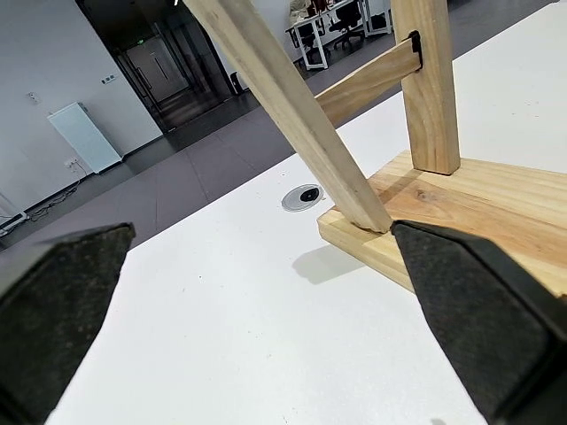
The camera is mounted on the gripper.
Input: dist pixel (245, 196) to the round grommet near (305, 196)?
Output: 0.145m.
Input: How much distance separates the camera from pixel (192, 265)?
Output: 0.393m.
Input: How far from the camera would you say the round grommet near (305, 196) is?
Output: 0.418m.
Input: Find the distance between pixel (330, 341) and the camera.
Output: 0.211m.
